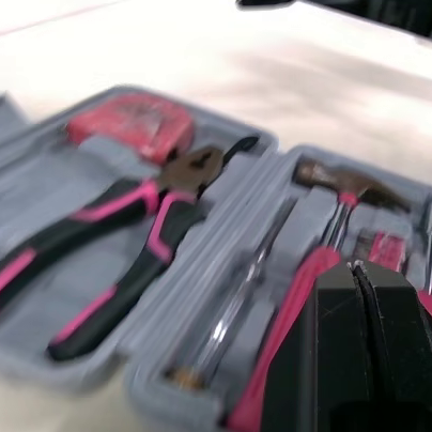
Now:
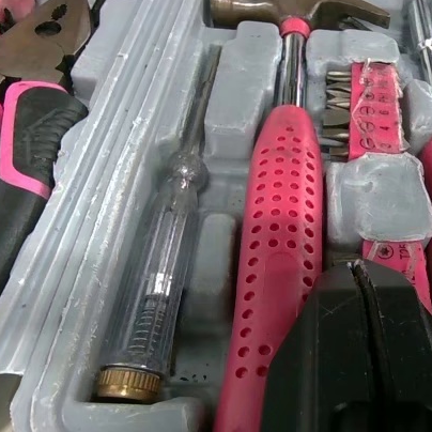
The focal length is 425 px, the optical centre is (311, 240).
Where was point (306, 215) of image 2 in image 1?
hidden
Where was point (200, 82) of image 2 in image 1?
[276, 219]
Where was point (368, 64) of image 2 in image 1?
[387, 236]
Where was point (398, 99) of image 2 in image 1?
[400, 263]
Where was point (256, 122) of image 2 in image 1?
[304, 252]
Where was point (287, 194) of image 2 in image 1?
hidden
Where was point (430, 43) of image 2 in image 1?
out of view
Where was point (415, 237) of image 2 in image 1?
hidden
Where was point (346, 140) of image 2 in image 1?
hidden
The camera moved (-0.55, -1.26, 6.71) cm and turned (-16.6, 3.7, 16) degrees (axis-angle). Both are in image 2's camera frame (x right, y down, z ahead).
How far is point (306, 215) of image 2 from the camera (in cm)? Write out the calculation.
In image 1: hidden, so can't triangulate
Estimated depth ≈ 11.6 cm
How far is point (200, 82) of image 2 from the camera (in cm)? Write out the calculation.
In image 1: (276, 219)
Lens distortion: small
Without the rotation = (276, 219) rotated by (16.6, -3.7, -16) degrees = (223, 107)
Disparity in y = 107 − 82 = 25 px
Pixels from centre = 107 − 240 = -133 px
Depth = (focal length × move down − pixels from centre × move ahead) / disparity = (425 × (-1.26) − (-133) × 6.71) / 25 = (-535.5 − (-892.43)) / 25 = 356.93 / 25 = 14.3 cm
